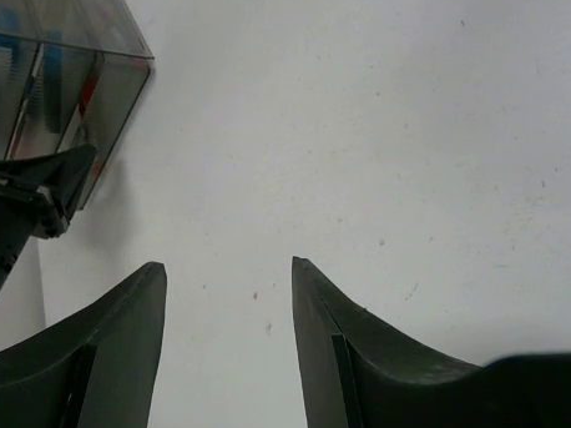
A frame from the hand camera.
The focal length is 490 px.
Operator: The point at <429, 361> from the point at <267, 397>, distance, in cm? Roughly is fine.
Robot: 34 centimeters
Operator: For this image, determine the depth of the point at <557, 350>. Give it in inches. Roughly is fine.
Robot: 9 inches
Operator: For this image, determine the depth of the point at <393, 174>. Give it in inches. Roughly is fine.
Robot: 12 inches
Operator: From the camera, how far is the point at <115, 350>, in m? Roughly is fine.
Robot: 0.09 meters
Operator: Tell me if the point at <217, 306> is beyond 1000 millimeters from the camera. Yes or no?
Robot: No
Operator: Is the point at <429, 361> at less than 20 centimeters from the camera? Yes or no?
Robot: Yes
